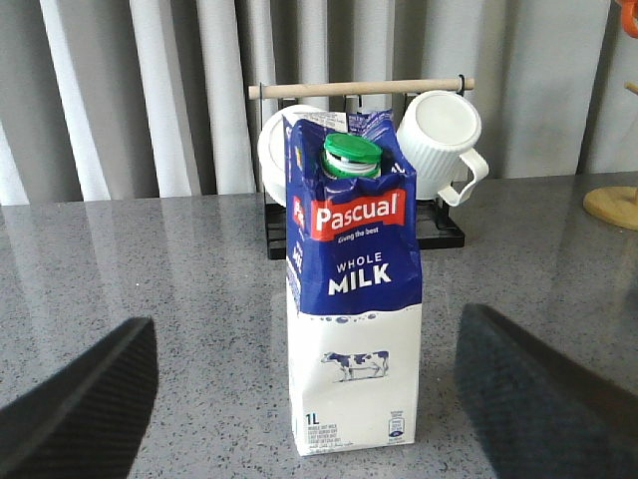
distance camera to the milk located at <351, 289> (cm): 25.3
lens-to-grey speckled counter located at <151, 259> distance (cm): 54.3
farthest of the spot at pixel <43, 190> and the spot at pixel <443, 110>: spot at pixel <43, 190>
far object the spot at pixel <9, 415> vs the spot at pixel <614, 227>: spot at pixel <614, 227>
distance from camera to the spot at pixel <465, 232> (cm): 59.4
